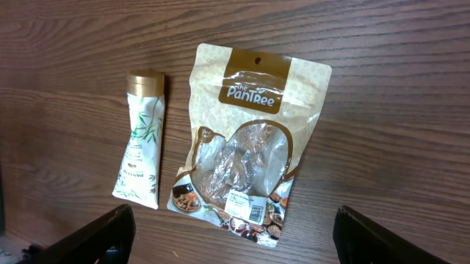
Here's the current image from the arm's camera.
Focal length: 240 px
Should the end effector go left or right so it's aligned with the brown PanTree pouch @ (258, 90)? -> right
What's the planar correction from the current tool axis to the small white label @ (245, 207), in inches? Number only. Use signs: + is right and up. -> 0.6, -5.3
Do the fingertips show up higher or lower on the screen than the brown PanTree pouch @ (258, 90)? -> lower
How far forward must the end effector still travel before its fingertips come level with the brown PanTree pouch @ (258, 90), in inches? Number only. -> 7.4
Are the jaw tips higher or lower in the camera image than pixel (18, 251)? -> higher
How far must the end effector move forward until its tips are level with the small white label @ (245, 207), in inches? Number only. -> 6.1
